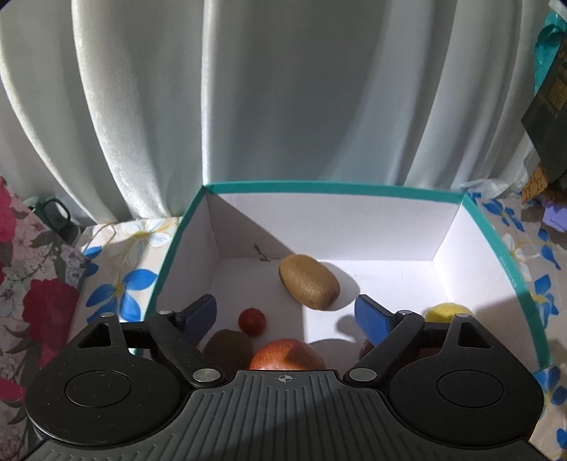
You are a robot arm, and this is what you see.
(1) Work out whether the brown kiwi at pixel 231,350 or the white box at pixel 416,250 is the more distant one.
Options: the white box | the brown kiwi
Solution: the white box
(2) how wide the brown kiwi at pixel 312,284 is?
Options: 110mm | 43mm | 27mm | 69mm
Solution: 43mm
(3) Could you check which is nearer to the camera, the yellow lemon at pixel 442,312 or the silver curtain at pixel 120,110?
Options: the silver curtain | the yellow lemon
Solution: the yellow lemon
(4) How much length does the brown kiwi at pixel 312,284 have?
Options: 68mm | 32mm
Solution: 68mm
